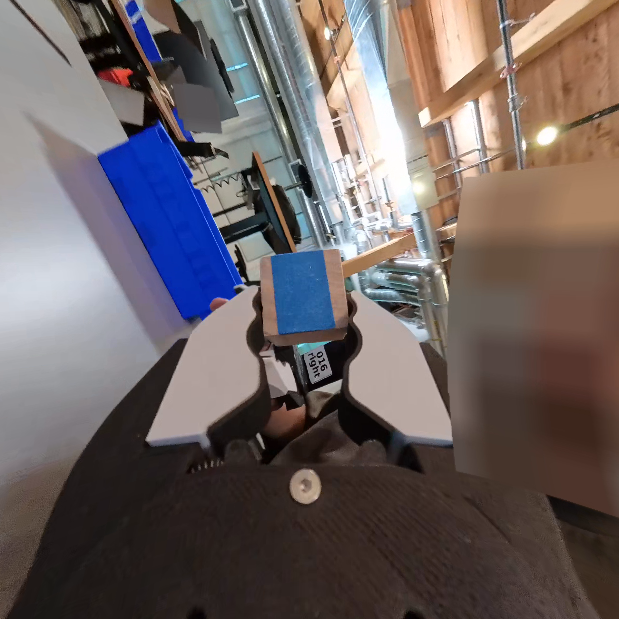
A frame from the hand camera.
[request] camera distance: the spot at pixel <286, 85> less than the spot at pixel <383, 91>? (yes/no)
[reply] no
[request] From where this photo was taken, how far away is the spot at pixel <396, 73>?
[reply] ~2.33 metres
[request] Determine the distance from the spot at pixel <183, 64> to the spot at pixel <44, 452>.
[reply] ~7.09 metres
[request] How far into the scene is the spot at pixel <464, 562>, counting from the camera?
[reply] ~0.04 metres
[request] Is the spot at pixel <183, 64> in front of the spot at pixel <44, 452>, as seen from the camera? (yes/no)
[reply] no
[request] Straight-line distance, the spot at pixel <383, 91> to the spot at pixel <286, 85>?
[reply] ~3.39 metres
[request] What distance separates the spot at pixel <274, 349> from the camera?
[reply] ~0.28 metres
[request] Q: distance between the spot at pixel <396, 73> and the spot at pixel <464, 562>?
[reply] ~3.23 metres
